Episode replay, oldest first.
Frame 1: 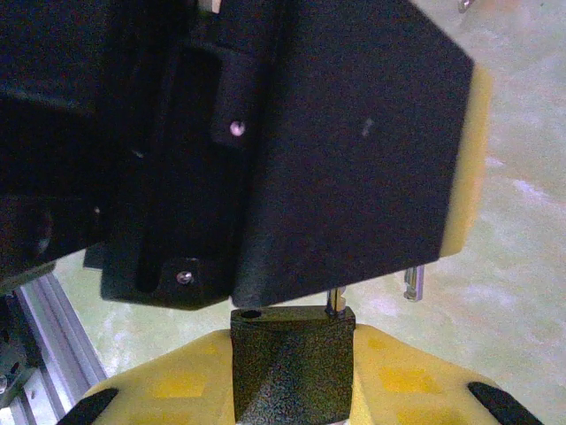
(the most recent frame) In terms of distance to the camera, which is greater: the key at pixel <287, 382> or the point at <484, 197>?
the point at <484, 197>
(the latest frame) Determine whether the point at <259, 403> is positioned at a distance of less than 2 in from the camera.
nope
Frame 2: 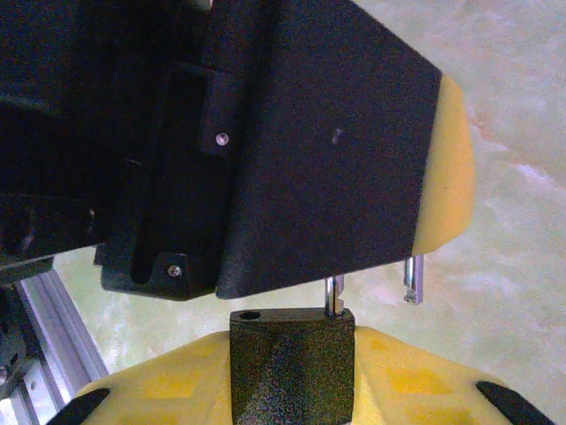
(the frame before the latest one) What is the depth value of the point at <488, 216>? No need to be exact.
around 7 in
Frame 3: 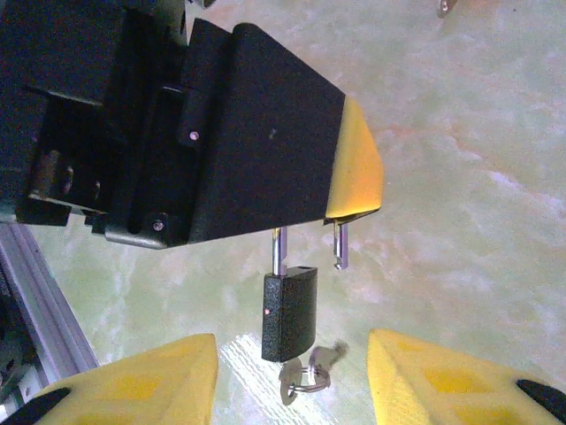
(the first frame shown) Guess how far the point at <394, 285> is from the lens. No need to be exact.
around 7 in
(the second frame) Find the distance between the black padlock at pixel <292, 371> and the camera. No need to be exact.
around 3 in
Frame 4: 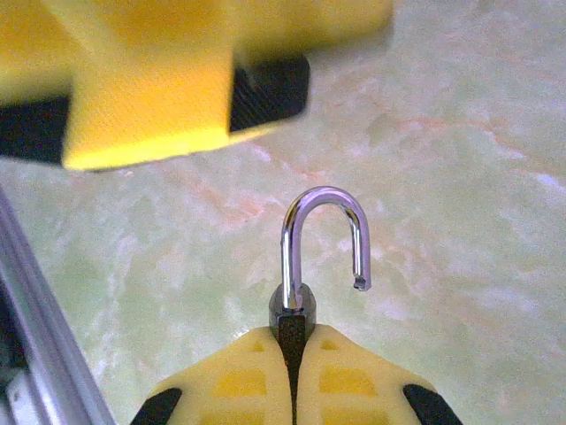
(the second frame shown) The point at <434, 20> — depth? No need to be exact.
around 8 in
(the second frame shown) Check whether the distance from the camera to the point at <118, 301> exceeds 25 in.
nope
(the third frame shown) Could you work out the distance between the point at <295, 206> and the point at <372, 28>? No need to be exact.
around 8 in
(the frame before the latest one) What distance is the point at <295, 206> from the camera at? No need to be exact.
around 4 in
